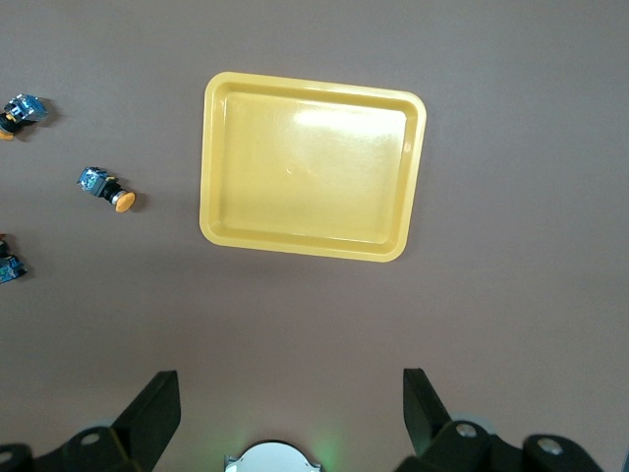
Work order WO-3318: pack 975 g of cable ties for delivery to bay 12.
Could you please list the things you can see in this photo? There is a yellow tray, three small blue and black parts at the left, some with orange caps, and black gripper fingers with a white rounded part at the bottom edge, all over a plain grey surface.
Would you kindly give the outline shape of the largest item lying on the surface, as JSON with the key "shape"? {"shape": "rounded rectangle"}
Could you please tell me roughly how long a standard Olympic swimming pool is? A standard Olympic swimming pool is 50 metres long.
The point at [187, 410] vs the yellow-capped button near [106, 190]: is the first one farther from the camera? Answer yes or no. yes
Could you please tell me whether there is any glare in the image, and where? Yes, on the shiny yellow surface
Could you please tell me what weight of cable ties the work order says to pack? 975 g
